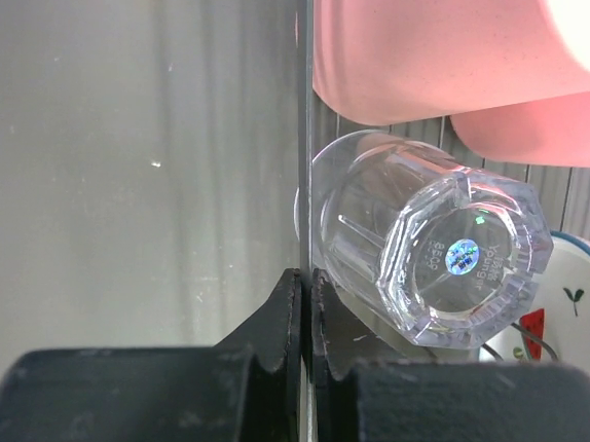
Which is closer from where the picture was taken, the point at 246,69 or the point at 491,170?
the point at 246,69

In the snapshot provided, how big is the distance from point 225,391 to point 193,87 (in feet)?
0.658

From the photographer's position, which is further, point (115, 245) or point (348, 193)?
point (115, 245)

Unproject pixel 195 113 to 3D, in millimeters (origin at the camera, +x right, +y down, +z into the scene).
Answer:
(-52, -56, 212)

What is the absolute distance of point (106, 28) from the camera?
0.195m

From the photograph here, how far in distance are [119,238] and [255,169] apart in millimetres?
83

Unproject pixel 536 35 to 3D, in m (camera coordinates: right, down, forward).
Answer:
(0.066, -0.051, 0.108)

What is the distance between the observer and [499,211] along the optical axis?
137mm

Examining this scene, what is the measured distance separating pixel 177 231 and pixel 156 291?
1.48 inches

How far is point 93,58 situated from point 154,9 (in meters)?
0.038

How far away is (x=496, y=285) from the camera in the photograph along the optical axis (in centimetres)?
14.3

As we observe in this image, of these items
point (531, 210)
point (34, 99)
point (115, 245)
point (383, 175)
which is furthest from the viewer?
point (115, 245)

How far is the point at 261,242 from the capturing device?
0.237 metres

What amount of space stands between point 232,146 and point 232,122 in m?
0.013

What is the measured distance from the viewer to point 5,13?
18.6 centimetres

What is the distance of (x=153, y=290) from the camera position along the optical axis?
231mm

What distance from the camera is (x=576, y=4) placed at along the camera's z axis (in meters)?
0.101

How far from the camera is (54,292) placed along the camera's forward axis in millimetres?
221

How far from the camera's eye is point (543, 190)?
0.269m

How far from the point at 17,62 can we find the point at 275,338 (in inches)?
7.61

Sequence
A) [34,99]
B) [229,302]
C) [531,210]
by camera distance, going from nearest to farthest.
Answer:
1. [531,210]
2. [34,99]
3. [229,302]

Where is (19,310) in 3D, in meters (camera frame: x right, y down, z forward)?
(-0.151, 0.049, 0.220)
